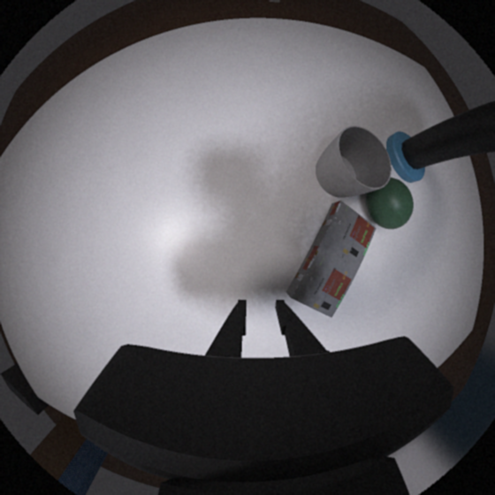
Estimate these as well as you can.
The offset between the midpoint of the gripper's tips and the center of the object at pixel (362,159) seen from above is 17.2cm.
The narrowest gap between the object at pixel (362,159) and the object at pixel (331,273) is 0.7cm.
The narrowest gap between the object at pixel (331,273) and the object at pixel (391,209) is 0.5cm.
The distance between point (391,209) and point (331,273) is 10.2cm.
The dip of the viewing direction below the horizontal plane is 86 degrees.
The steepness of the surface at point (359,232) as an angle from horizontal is 0 degrees.
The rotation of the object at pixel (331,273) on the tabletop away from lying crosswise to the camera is 61 degrees.
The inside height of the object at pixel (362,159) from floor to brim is 6.7cm.
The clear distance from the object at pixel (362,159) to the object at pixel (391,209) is 0.5cm.
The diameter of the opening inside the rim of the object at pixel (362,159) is 6.8cm.
